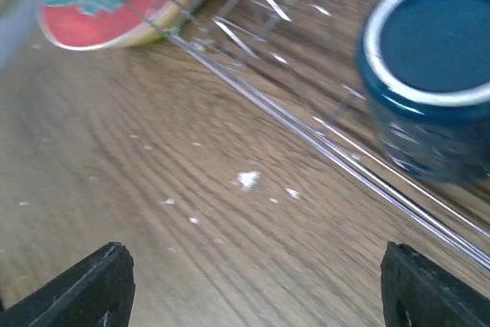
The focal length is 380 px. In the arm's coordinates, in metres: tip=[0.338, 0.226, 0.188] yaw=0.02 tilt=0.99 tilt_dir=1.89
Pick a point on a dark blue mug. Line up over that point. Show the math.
Dark blue mug: at (457, 55)
Spot straight below the gripper: (370, 303)
Gap right in the picture ~ 0.068 m
Gap up in the picture ~ 0.089 m
Picture right, in the arm's axes = (cos(yaw), sin(yaw)) = (cos(0.02), sin(0.02)) = (1.000, 0.020)
Picture up, in the arm's axes = (-sin(yaw), cos(yaw)) = (-0.020, 1.000)
Move = gap right * picture right + gap up * picture up = 0.068 * (1.000, 0.020) + 0.089 * (-0.020, 1.000) = (0.066, 0.090) m
Target = tip + move = (0.338, 0.226) + (0.066, 0.090) = (0.404, 0.316) m
Distance to move = sqrt(0.066**2 + 0.090**2) = 0.112 m
Lined up before moving (within 0.02 m)? 0.112 >= 0.02, so no
